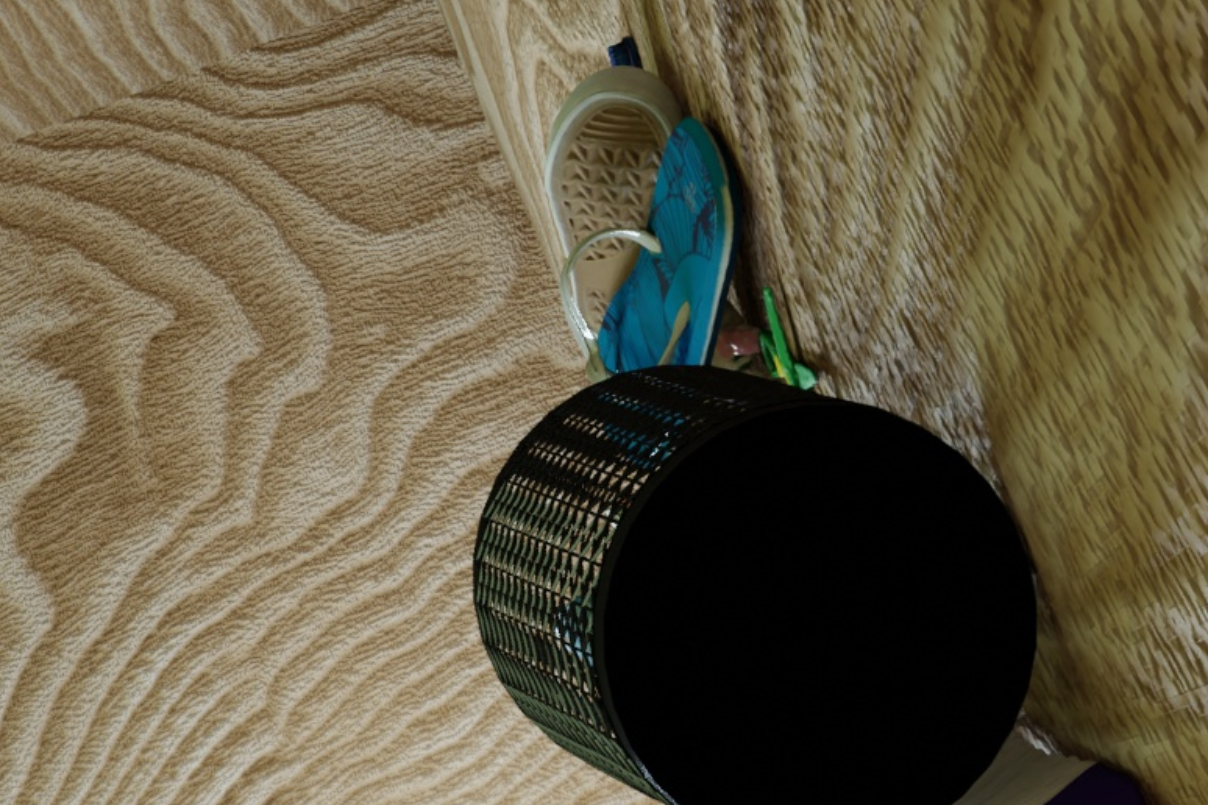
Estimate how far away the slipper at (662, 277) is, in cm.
86.5
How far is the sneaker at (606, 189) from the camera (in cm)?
91.6
